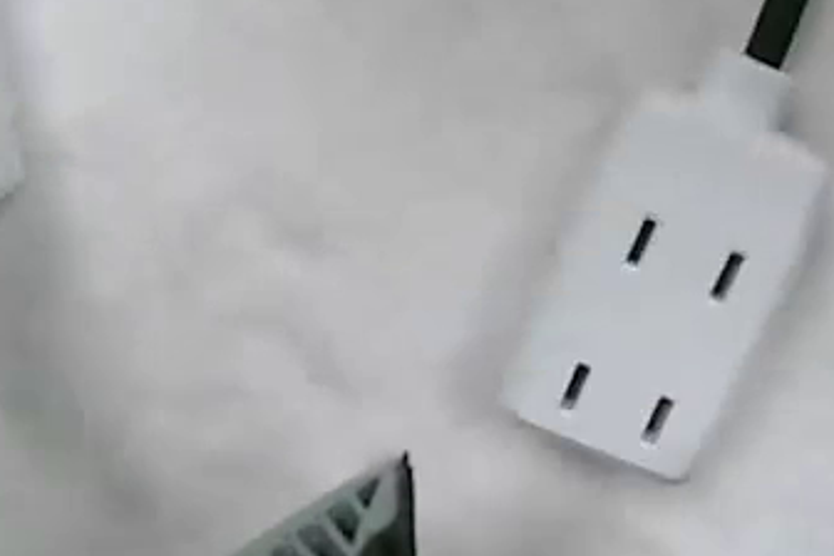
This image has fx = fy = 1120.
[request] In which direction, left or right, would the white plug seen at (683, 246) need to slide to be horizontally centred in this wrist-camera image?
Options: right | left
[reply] left
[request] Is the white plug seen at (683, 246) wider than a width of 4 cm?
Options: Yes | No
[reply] No
